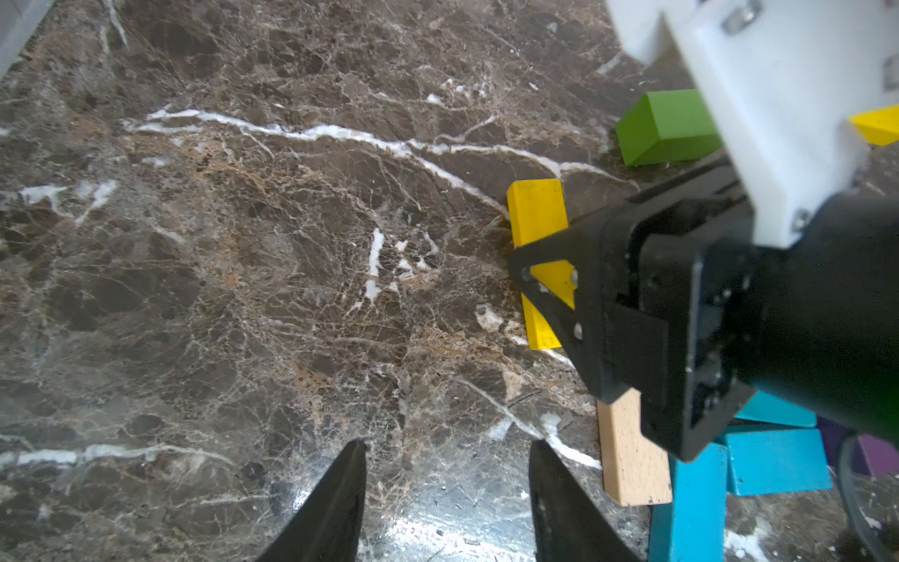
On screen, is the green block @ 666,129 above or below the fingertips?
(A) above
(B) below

A

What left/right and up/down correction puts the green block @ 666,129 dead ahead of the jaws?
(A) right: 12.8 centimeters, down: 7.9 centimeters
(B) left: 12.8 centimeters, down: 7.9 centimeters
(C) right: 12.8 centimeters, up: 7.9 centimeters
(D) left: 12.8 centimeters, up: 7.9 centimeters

C

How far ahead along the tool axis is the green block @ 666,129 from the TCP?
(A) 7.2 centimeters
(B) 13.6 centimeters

B

